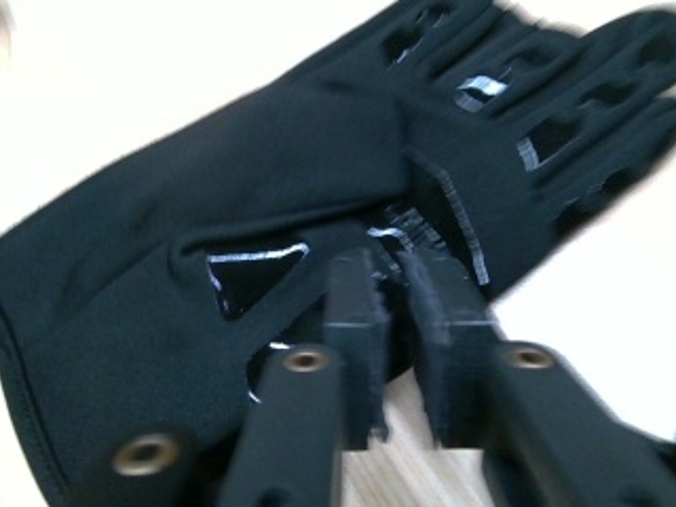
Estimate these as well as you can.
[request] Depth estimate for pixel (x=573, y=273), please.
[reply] Estimated at 5.0 in.
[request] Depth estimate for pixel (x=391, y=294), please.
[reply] Estimated at 4.0 in.
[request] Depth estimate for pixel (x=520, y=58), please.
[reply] Estimated at 5.9 in.
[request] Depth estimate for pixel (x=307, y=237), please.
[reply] Estimated at 4.2 in.
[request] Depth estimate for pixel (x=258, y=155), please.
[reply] Estimated at 4.5 in.
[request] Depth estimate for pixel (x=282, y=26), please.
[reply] Estimated at 6.8 in.
